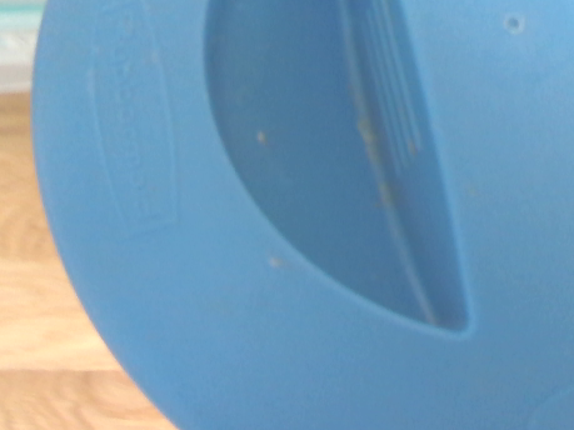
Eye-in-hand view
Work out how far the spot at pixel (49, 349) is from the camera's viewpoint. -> 35.0 centimetres
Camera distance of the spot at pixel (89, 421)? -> 34.3 centimetres
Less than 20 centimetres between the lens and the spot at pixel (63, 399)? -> no
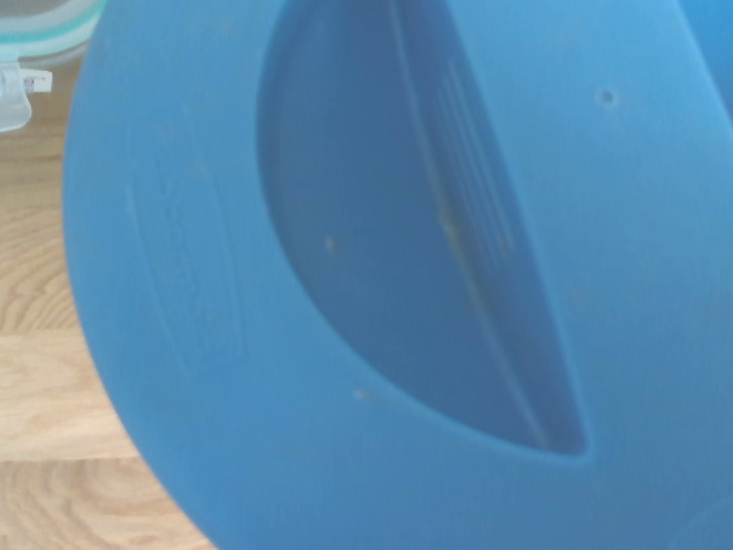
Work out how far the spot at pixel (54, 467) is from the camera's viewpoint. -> 33.2 centimetres
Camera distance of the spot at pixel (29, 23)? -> 30.4 centimetres
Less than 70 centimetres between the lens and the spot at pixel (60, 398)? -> yes
